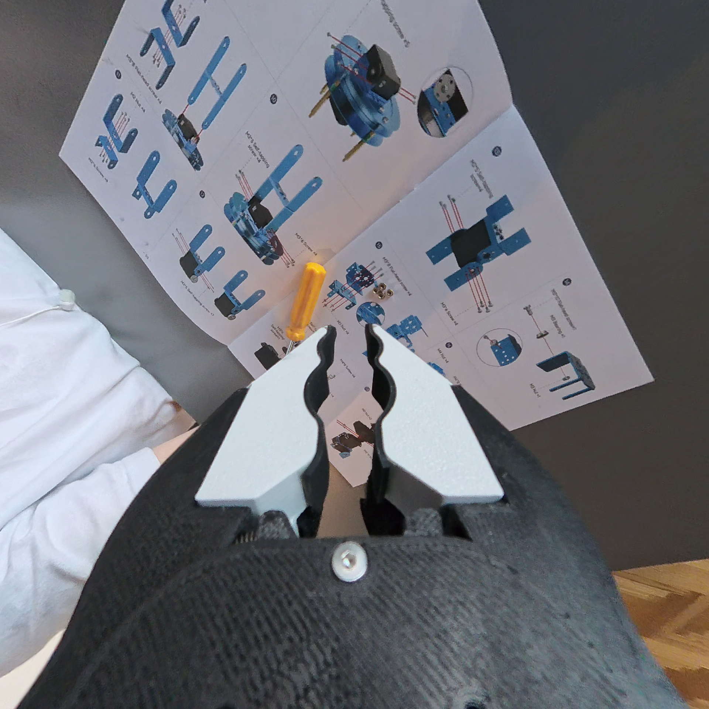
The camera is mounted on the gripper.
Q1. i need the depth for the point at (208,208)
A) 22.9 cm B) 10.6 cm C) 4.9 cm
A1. A)

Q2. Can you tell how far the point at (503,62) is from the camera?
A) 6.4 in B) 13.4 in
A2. A)

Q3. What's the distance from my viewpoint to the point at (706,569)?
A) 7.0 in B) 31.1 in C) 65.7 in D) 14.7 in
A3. C)

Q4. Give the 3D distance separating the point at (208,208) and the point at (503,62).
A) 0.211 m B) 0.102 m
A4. A)

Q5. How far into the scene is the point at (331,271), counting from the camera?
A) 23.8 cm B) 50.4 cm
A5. A)

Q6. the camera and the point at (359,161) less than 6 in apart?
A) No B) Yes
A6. A)

